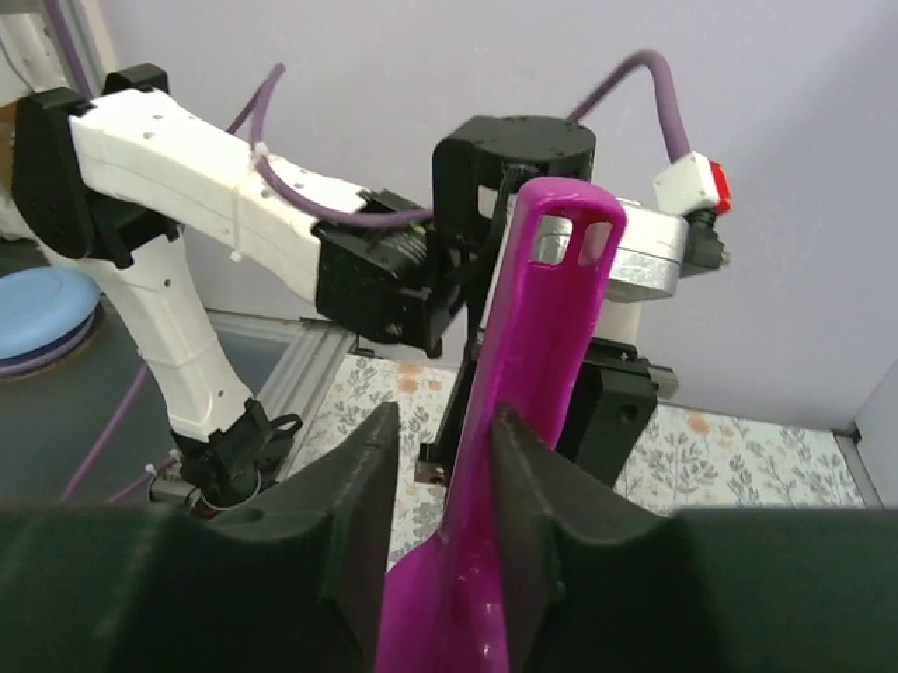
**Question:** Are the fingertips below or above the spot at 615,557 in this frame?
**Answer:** Above.

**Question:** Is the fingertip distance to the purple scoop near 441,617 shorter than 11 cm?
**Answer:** Yes.

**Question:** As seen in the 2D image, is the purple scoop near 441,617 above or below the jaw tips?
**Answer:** Below.

